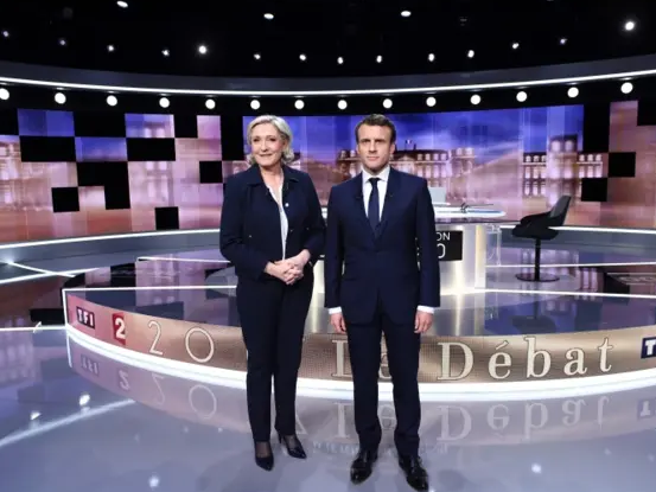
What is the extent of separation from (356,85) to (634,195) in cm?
432

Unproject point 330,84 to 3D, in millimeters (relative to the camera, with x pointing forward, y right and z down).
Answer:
(8210, 38, -2413)

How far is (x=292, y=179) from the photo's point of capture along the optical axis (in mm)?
2113

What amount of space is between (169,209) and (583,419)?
7348 millimetres

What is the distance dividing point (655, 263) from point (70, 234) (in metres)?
7.56

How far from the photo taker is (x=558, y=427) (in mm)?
2468

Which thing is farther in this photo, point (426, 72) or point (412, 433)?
point (426, 72)

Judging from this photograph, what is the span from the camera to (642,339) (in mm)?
2964

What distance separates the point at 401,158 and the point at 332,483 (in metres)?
7.32

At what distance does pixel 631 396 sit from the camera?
109 inches

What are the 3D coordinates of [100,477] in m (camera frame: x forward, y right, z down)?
(2.13, -0.87, 0.89)

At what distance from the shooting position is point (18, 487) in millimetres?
2066

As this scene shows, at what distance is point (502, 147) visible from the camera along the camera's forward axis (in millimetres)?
8464

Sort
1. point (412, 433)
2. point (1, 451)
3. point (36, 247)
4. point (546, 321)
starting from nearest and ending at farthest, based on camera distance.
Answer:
point (412, 433) → point (1, 451) → point (546, 321) → point (36, 247)

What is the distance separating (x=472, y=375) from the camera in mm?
2877

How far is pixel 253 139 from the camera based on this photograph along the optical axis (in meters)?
2.03

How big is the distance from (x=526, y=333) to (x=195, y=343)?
189cm

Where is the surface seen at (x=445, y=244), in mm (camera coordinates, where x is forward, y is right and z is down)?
(4127, 888, -9)

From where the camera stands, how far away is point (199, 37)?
715 cm

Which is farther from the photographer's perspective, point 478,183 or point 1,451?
point 478,183

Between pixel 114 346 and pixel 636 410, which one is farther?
pixel 114 346

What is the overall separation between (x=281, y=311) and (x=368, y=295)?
37cm

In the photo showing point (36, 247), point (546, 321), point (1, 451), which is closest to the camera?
point (1, 451)
